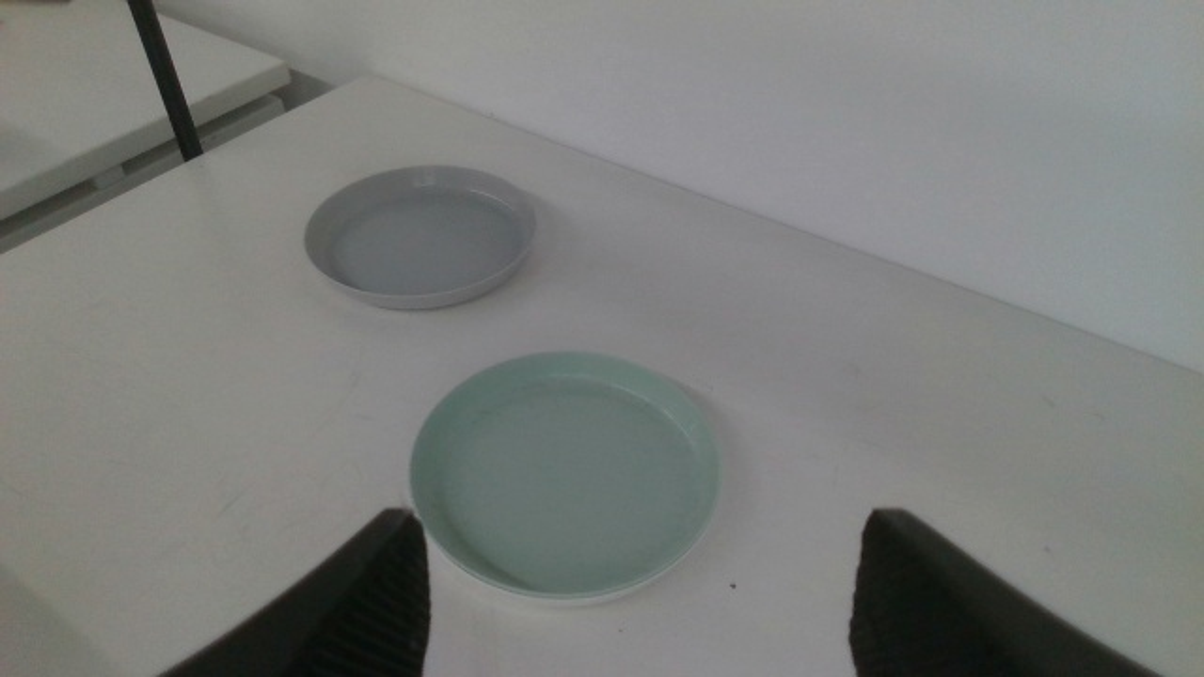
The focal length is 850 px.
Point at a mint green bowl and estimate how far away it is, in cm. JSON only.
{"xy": [567, 459], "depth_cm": 53.2}
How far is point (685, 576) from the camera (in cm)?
47.5
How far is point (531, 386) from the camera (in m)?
0.58
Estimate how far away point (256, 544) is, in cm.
49.0
